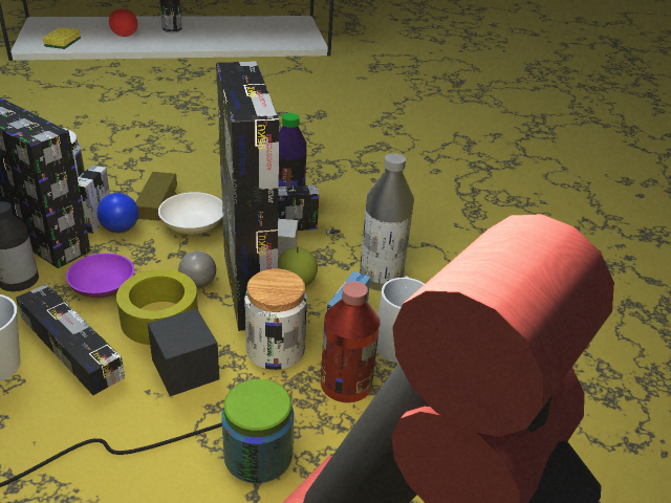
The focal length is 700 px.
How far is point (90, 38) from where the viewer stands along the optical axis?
1855 mm

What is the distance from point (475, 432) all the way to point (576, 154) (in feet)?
4.03

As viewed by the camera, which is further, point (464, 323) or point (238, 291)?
point (238, 291)

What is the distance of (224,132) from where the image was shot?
90.8 centimetres

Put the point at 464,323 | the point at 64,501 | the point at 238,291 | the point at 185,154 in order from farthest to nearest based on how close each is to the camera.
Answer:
the point at 185,154
the point at 238,291
the point at 64,501
the point at 464,323

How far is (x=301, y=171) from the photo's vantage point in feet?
4.04

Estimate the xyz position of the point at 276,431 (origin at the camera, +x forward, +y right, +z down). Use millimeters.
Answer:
(751, -64, 193)

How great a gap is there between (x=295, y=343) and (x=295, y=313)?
0.05 metres

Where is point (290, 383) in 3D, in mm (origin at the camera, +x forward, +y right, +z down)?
(920, -59, 173)

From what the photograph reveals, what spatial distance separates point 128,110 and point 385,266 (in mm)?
801

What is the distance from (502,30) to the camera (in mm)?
2154

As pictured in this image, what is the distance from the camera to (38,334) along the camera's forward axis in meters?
0.96

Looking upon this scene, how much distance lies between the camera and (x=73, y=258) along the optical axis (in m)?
1.10

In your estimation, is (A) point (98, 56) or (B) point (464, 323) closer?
(B) point (464, 323)

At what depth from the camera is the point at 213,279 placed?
1.06 m

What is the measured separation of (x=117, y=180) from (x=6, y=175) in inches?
11.60

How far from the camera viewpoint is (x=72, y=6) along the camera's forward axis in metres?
2.10

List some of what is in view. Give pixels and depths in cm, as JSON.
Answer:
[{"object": "ball", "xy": [117, 213], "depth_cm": 112.9}, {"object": "box", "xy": [43, 183], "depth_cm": 100.2}]
